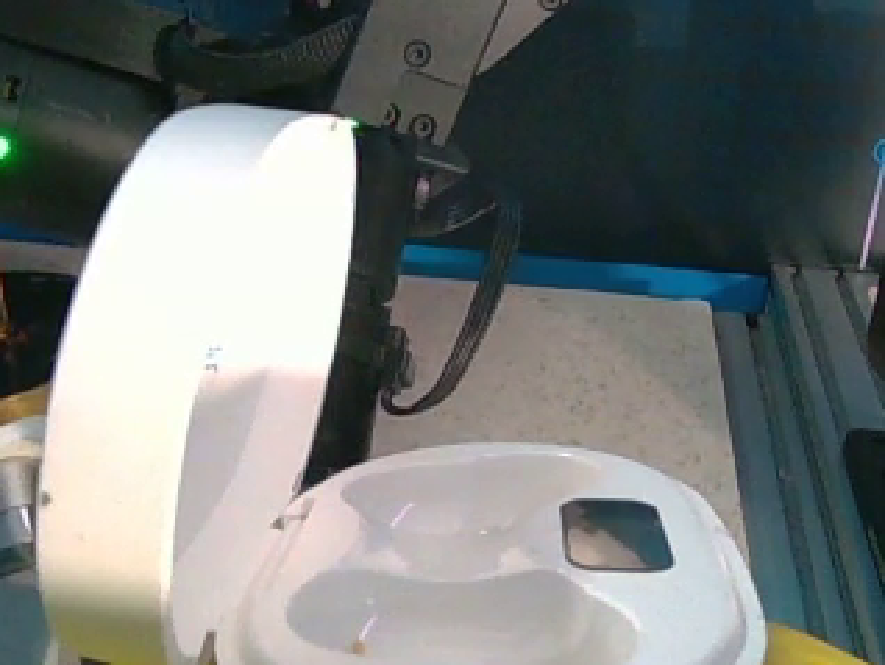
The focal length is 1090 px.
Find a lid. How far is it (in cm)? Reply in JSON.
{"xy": [196, 349], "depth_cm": 6.2}
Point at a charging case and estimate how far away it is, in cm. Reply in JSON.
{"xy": [488, 652], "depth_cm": 7.1}
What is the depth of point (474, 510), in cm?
8.5
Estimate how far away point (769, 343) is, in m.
0.673
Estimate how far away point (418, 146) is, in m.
0.270
